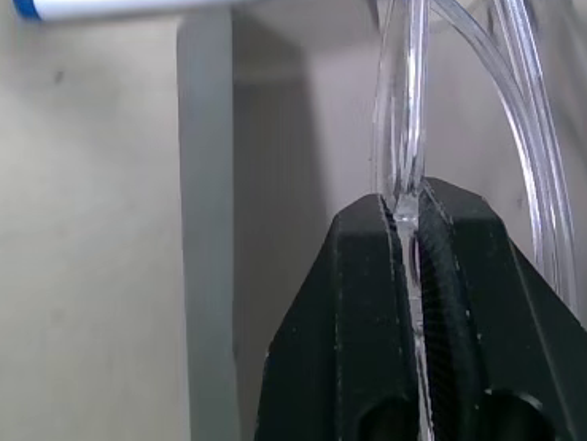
depth of the surface at (x=419, y=204)
Tell me briefly. The scene depth at the surface at (x=419, y=204) is 9.1 cm.
What's the range from the camera to the surface at (x=276, y=188)? Use a full sentence. The distance from the camera to the surface at (x=276, y=188) comes out to 17.3 cm.
Who's farther from the camera here, the surface at (x=108, y=409) or the surface at (x=385, y=301)? Answer in a sentence. From the camera's viewpoint, the farther of the surface at (x=108, y=409) and the surface at (x=385, y=301) is the surface at (x=108, y=409).
which one is more distant the surface at (x=198, y=207) or the surface at (x=11, y=13)
Answer in a sentence. Between the surface at (x=198, y=207) and the surface at (x=11, y=13), the greater distance from the camera belongs to the surface at (x=11, y=13).
